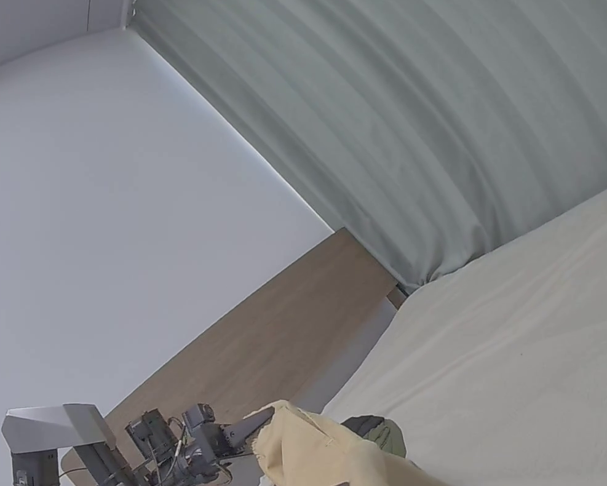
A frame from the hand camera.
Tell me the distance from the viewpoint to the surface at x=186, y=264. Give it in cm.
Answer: around 128.0 centimetres
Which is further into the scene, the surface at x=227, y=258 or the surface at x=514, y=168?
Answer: the surface at x=227, y=258
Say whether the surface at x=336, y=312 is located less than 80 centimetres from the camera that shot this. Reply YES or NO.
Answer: NO
